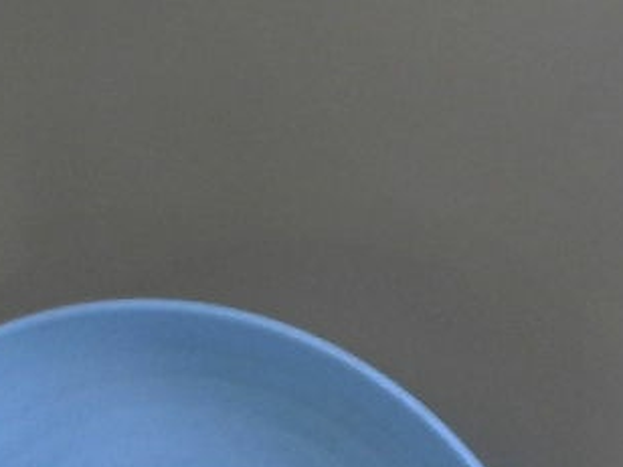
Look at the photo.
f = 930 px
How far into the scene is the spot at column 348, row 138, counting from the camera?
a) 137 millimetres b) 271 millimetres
b
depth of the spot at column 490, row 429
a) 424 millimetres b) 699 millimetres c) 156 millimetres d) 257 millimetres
d
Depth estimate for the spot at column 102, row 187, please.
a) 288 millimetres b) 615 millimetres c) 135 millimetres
a
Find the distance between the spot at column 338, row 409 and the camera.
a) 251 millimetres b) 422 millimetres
a
